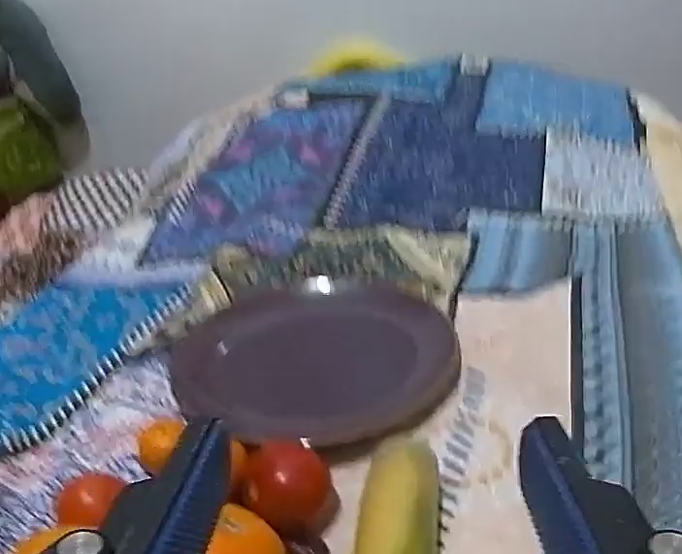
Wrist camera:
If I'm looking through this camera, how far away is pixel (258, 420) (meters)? 0.357
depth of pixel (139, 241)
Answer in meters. 0.649
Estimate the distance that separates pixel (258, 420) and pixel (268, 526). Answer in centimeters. 10.3
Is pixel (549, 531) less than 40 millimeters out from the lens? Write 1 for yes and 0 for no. 0
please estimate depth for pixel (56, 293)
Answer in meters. 0.587
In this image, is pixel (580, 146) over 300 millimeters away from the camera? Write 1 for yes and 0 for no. 1
